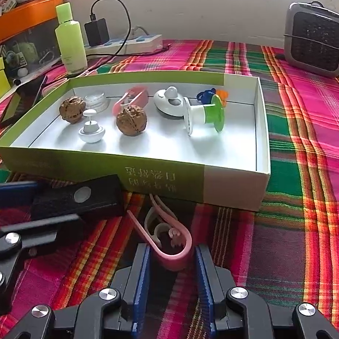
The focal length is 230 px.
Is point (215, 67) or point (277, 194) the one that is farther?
point (215, 67)

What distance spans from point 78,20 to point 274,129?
705 mm

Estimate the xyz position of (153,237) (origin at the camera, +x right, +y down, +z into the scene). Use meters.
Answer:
(-0.009, 0.040, 0.128)

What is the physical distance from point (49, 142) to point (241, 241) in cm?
21.4

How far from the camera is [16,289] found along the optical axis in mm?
112

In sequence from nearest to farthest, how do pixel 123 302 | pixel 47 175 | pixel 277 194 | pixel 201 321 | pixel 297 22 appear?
pixel 123 302, pixel 201 321, pixel 277 194, pixel 47 175, pixel 297 22

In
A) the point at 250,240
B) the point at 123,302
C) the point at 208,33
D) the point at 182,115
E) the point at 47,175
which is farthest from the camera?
the point at 208,33

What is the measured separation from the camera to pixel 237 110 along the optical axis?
22.8 cm

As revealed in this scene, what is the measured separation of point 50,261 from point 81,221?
43 millimetres

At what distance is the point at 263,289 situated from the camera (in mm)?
104

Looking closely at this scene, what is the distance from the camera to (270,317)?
5.9cm

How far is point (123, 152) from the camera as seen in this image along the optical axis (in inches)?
7.67

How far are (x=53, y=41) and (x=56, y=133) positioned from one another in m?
0.535

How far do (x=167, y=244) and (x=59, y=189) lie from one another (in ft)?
0.274

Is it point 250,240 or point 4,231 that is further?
point 250,240

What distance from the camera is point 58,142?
0.221 metres

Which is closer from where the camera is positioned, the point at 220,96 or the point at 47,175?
the point at 47,175

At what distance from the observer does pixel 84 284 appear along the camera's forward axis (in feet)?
0.378

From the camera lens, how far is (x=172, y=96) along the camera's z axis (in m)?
0.215

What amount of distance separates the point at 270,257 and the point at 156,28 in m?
0.650

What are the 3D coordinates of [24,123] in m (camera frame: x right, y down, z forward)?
(-0.161, -0.055, 0.211)

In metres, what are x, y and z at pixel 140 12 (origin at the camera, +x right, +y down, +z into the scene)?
(-0.083, -0.461, 0.535)

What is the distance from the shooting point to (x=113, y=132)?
219 millimetres
